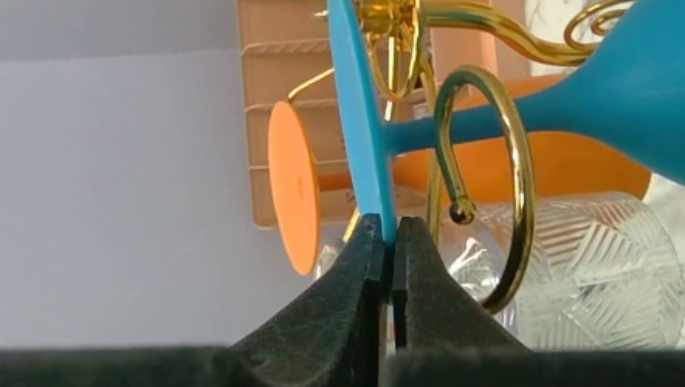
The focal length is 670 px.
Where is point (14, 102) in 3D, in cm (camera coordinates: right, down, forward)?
(-45.7, -13.0, 99.6)

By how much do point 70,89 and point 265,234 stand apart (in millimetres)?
356

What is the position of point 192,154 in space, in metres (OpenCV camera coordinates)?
(-0.214, -0.059, 1.012)

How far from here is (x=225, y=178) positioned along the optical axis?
100.7cm

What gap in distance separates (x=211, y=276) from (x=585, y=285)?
780 mm

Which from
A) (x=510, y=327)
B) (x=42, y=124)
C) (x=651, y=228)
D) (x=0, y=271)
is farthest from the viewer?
(x=42, y=124)

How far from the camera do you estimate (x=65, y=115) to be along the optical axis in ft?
3.286

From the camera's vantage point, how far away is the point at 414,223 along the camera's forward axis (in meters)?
0.137

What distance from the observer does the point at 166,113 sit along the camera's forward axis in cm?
102.9

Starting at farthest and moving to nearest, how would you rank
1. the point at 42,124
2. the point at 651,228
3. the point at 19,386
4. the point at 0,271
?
1. the point at 42,124
2. the point at 0,271
3. the point at 651,228
4. the point at 19,386

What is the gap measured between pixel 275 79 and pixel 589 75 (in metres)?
0.834

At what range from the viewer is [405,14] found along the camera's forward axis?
0.217 m

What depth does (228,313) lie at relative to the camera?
36.85 inches

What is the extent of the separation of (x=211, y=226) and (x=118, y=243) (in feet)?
0.397

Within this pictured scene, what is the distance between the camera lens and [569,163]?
0.994ft

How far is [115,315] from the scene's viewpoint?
913mm

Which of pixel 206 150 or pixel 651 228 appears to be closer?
pixel 651 228

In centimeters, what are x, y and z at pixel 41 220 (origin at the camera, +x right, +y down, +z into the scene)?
(-39.4, 3.3, 94.3)

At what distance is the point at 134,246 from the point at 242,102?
26.7 cm

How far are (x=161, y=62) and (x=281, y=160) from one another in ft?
2.635

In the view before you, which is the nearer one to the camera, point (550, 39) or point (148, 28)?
point (550, 39)

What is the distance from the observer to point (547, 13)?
26.86 inches

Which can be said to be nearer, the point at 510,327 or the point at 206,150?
the point at 510,327
